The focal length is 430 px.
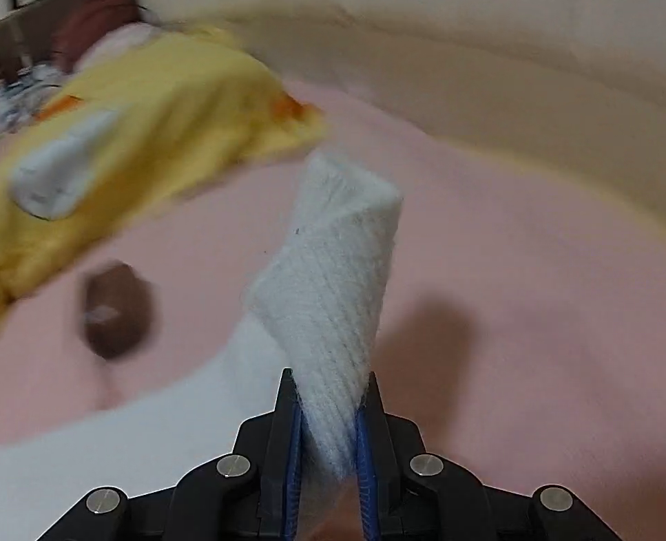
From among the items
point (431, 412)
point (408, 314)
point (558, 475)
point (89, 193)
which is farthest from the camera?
point (89, 193)

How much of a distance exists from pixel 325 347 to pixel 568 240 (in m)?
0.187

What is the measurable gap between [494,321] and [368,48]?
0.983ft

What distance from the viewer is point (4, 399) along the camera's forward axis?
0.803 feet

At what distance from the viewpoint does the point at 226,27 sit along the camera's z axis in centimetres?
59.9

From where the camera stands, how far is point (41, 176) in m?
0.316

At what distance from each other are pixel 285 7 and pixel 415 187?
327 millimetres

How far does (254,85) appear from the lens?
36.2 centimetres

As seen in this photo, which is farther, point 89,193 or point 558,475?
point 89,193

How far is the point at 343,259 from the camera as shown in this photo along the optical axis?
0.113 meters

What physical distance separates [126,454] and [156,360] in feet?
0.210

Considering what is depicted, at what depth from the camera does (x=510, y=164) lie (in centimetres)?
29.3

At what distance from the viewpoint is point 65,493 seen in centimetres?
18.0

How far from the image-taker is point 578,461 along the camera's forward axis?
143mm

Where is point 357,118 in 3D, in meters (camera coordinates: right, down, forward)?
(0.024, -0.142, 0.379)

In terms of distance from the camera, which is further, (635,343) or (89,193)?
(89,193)

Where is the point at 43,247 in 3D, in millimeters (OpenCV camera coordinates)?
(-270, -23, 331)
